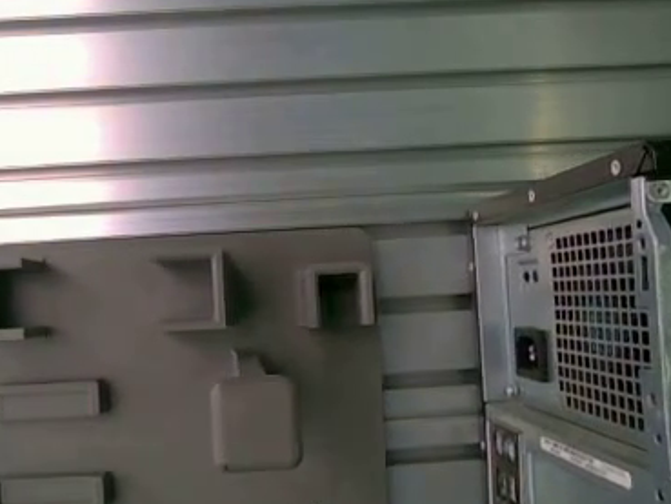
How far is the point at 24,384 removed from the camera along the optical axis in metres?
0.345

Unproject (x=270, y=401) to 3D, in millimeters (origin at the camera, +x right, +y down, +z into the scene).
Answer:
(-21, 48, 231)

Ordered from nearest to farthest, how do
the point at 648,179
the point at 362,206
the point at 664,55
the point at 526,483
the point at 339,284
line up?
the point at 648,179 < the point at 526,483 < the point at 339,284 < the point at 362,206 < the point at 664,55

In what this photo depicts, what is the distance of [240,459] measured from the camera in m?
0.229

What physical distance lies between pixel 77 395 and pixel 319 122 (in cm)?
18.8

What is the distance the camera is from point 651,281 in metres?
0.227

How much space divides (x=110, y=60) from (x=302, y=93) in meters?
0.104

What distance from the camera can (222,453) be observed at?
0.229 metres

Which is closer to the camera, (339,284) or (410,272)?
(339,284)

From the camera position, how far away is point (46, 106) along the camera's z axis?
1.209 ft

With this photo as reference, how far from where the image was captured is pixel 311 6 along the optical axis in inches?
15.38

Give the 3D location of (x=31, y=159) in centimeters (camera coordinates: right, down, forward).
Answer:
(-16.0, -4.9, 36.5)

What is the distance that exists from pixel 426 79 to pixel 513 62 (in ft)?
0.158

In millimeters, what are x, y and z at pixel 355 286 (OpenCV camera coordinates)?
(9, 17, 358)

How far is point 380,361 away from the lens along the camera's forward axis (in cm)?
37.9

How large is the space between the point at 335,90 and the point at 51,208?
16.3 cm

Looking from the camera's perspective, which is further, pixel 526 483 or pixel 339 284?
pixel 339 284

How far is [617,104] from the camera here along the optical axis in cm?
41.1

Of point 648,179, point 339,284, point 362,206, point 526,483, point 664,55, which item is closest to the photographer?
point 648,179

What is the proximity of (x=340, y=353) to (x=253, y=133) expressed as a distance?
0.124 meters

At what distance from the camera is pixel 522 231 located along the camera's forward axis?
1.177 feet

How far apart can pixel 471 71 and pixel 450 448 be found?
202 mm
